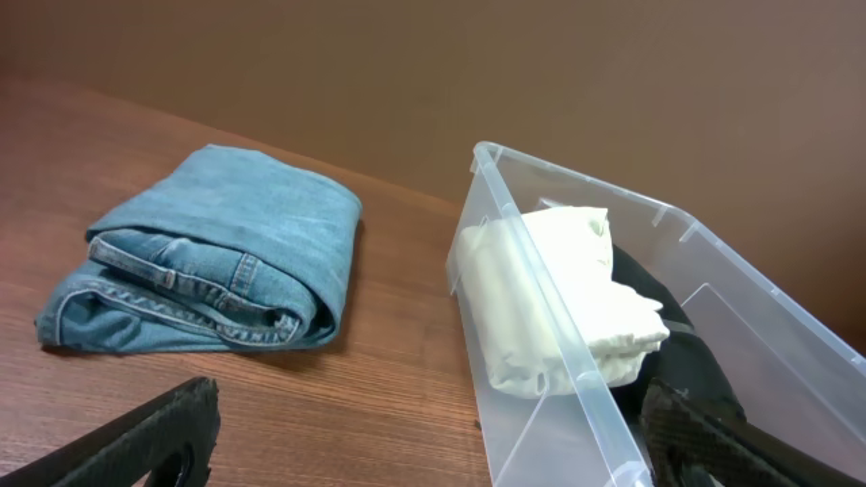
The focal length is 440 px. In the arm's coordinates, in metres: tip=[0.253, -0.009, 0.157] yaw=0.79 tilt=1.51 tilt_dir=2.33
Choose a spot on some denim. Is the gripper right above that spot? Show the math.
Denim: pixel (211, 275)
Where the gripper would land: below the picture
Gap right in the picture ≈ -0.106 m
Gap up in the picture ≈ 0.168 m
Picture right, in the arm's axes = (cos(yaw), sin(yaw)) = (cos(0.79), sin(0.79)) = (0.704, 0.710)
Picture up, in the arm's axes = (-sin(yaw), cos(yaw)) = (-0.710, 0.704)
Move = gap right × picture right + gap up × picture up = -0.106 × (0.704, 0.710) + 0.168 × (-0.710, 0.704) = (-0.194, 0.043) m
Goal = tip + move = (0.253, -0.009) + (-0.194, 0.043) = (0.059, 0.034) m
Distance to move = √((-0.194)² + 0.043²) = 0.199 m
Lined up (within 0.02 m)? 0.199 ≥ 0.02, so no
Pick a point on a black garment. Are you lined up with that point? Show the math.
Black garment: pixel (684, 364)
Where the gripper would land: below the picture
Gap right in the picture ≈ 0.234 m
Gap up in the picture ≈ 0.173 m
Picture right, in the arm's axes = (cos(yaw), sin(yaw)) = (cos(0.79), sin(0.79)) = (0.704, 0.710)
Picture up, in the arm's axes = (-sin(yaw), cos(yaw)) = (-0.710, 0.704)
Move = gap right × picture right + gap up × picture up = 0.234 × (0.704, 0.710) + 0.173 × (-0.710, 0.704) = (0.042, 0.288) m
Goal = tip + move = (0.253, -0.009) + (0.042, 0.288) = (0.295, 0.279) m
Distance to move = √(0.042² + 0.288²) = 0.291 m
Lined up (within 0.02 m)? 0.291 ≥ 0.02, so no
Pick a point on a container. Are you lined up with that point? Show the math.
Container: pixel (560, 441)
Where the gripper would land: below the picture
Gap right in the picture ≈ 0.098 m
Gap up in the picture ≈ 0.070 m
Picture right, in the arm's axes = (cos(yaw), sin(yaw)) = (cos(0.79), sin(0.79)) = (0.704, 0.710)
Picture up, in the arm's axes = (-sin(yaw), cos(yaw)) = (-0.710, 0.704)
Move = gap right × picture right + gap up × picture up = 0.098 × (0.704, 0.710) + 0.070 × (-0.710, 0.704) = (0.019, 0.119) m
Goal = tip + move = (0.253, -0.009) + (0.019, 0.119) = (0.272, 0.110) m
Distance to move = √(0.019² + 0.119²) = 0.121 m
Lined up (within 0.02 m)? 0.121 ≥ 0.02, so no
